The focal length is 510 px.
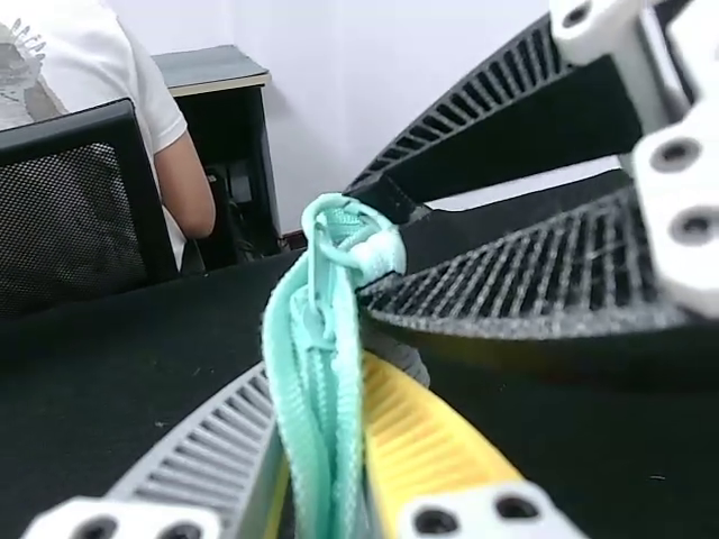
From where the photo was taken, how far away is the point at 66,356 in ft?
1.303

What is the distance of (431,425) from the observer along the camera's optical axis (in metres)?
0.096

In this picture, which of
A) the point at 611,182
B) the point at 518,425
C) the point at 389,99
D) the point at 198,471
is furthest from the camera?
the point at 389,99

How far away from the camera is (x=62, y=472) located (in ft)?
1.042

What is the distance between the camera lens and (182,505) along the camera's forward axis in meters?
0.077

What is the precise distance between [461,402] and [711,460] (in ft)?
0.502

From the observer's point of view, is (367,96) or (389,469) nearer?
(389,469)

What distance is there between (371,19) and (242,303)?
115.5 cm

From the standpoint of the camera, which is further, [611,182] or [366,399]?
[611,182]

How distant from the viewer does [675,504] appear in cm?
29.2

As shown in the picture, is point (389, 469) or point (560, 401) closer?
point (389, 469)

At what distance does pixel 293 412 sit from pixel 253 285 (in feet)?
1.191

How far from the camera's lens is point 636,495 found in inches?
11.63

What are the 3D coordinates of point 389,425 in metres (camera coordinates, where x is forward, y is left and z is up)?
(0.098, -0.008, -0.031)

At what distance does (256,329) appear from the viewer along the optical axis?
41.3cm

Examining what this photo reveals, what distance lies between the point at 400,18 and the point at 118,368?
1.161 metres

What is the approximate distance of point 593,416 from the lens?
0.340 metres

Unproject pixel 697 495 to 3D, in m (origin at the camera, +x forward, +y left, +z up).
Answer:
(0.295, -0.204, -0.135)

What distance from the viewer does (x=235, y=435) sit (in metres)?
0.094

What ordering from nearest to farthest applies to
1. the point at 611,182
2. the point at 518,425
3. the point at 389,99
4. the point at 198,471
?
1. the point at 198,471
2. the point at 518,425
3. the point at 611,182
4. the point at 389,99

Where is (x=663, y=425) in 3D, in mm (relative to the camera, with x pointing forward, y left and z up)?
(334, -206, -105)

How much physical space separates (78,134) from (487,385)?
1.586 ft

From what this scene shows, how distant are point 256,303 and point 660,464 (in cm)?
30.9
